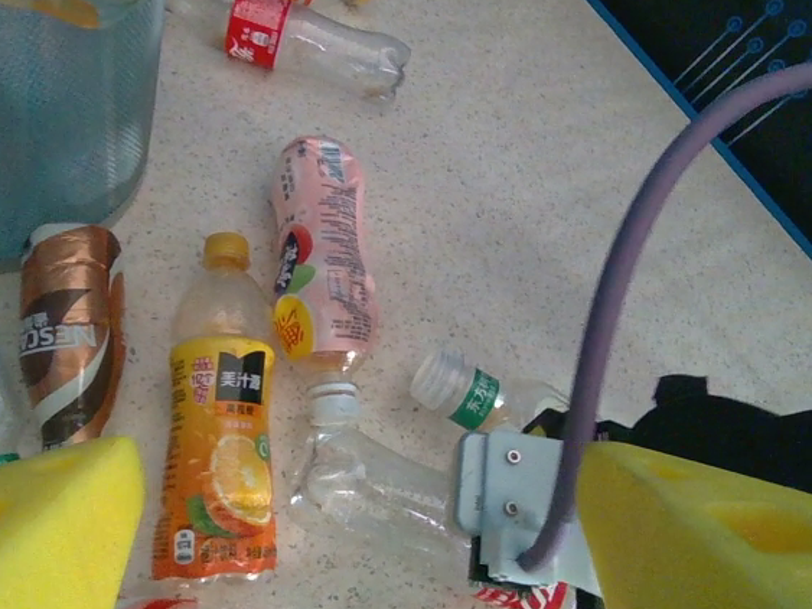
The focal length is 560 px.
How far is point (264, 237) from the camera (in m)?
0.43
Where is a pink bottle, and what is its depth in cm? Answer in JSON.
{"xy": [325, 257], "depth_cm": 36.4}
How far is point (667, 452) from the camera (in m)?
0.15
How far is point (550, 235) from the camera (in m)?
0.53
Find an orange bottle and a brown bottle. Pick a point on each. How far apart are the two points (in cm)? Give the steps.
Orange bottle: at (224, 423), depth ≈ 29.9 cm
Brown bottle: at (69, 329), depth ≈ 30.0 cm
Offset across the image ≈ 9.7 cm
Depth offset = 30.0 - 29.9 = 0.1 cm
Distance = sqrt(offset across the image^2 + depth offset^2) = sqrt(9.7^2 + 0.1^2) = 9.7 cm
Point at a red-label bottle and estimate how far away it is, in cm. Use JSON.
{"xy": [309, 39], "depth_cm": 49.4}
